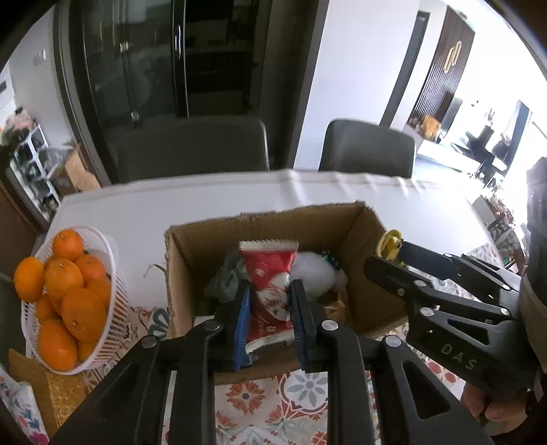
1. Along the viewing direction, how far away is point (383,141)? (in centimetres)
I'd say 53.7 cm.
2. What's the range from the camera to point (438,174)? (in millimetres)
The camera is 1999 mm from point (438,174).
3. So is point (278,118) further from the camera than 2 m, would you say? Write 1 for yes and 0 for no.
0
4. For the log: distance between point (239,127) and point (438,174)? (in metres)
Estimated: 2.789 m.
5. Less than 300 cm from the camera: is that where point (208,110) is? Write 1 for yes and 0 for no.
1
